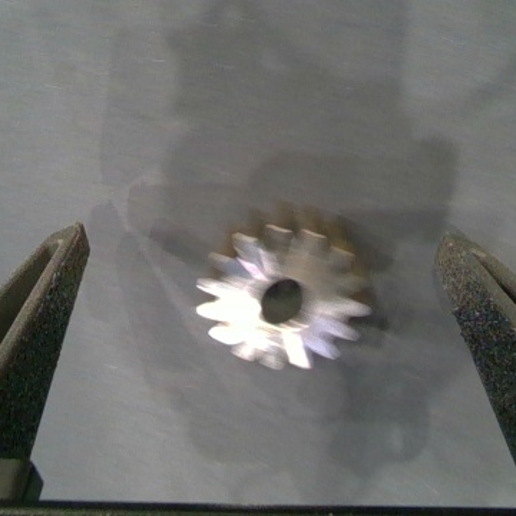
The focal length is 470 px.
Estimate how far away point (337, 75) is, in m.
0.126
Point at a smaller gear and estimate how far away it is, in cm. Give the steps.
Pixel: (283, 300)
Endpoints: (213, 319), (356, 273)
Span in the image = √((356 − 213)² + (319 − 273)²) = 150 px
Real span ≈ 4.1 cm
Depth = focal length × real span / span in the image = 470 × 4.1 / 150 = 12.8 cm
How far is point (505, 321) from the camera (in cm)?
9.2
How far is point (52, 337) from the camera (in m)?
0.101
